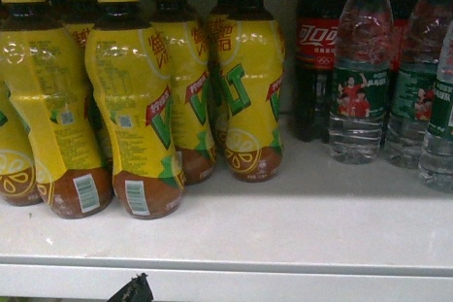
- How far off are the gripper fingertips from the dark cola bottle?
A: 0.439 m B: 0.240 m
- A
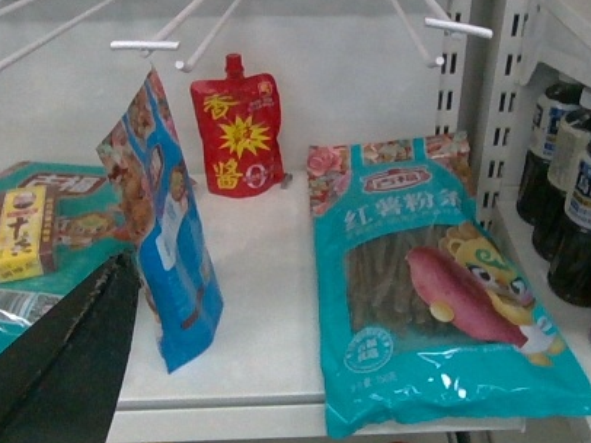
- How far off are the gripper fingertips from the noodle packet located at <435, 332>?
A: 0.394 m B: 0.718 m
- A
